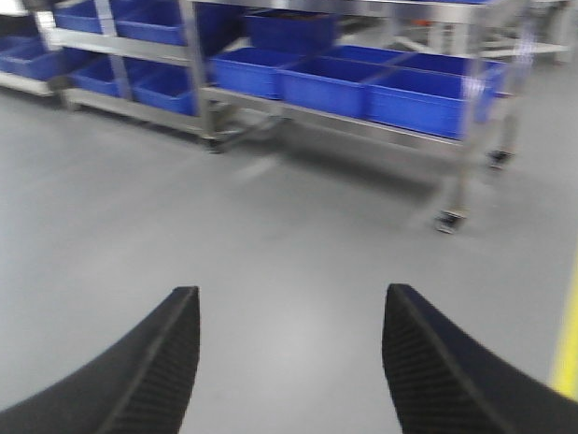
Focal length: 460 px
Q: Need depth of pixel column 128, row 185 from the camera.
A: About 2.398 meters from the camera.
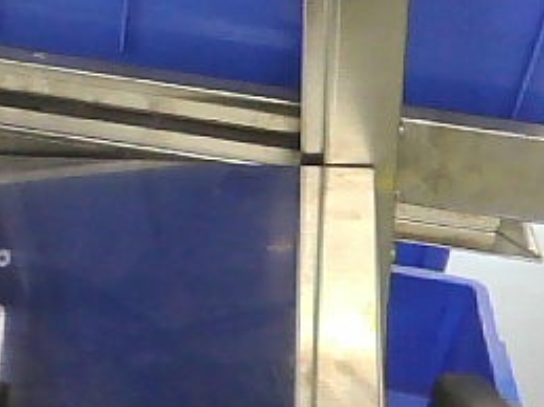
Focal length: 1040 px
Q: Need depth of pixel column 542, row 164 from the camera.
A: About 0.746 meters from the camera.
